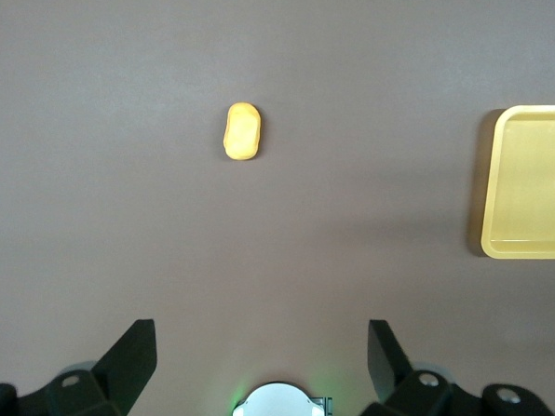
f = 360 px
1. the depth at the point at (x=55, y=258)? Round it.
About 0.70 metres.
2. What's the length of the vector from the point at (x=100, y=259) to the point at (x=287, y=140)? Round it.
About 0.42 metres.
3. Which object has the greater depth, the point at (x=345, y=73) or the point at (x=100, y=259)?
The point at (x=100, y=259).
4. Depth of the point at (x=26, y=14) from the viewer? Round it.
About 0.60 metres.
